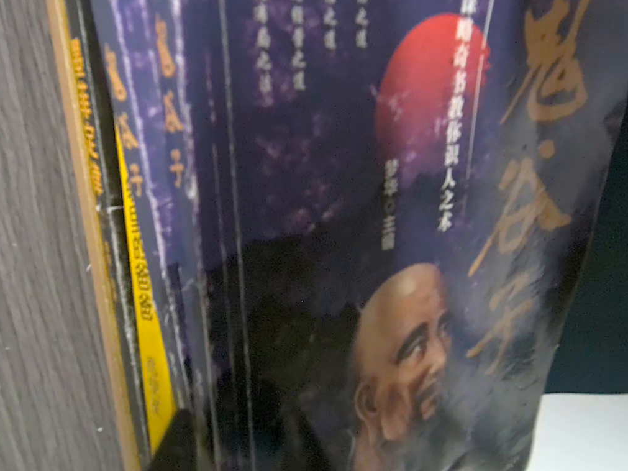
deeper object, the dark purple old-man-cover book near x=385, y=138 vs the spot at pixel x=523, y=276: spot at pixel x=523, y=276
